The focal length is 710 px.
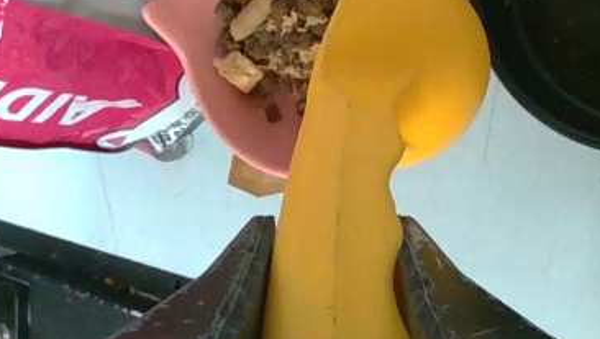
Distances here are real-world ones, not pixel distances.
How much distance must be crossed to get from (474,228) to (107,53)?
18.5 centimetres

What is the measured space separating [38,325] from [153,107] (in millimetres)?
236

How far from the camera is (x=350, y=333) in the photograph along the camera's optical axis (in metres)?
0.101

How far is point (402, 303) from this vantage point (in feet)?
0.366

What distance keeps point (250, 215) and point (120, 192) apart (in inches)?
4.08

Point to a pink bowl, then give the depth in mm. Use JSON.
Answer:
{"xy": [186, 27], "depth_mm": 332}

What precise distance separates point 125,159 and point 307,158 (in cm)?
33.0

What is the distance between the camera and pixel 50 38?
11.73 inches

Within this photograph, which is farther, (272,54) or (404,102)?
(272,54)

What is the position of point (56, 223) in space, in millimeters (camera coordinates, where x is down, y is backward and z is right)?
(37, -493, -166)

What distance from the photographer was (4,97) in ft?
1.019

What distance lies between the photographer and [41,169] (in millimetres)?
495

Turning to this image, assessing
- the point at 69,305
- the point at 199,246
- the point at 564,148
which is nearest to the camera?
the point at 564,148

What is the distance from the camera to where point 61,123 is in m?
0.339

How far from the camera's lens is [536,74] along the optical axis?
0.272 metres

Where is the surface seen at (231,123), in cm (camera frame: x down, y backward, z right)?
(-2.2, -33.6, -3.2)

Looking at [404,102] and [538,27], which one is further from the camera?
[538,27]

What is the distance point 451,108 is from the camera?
0.185m
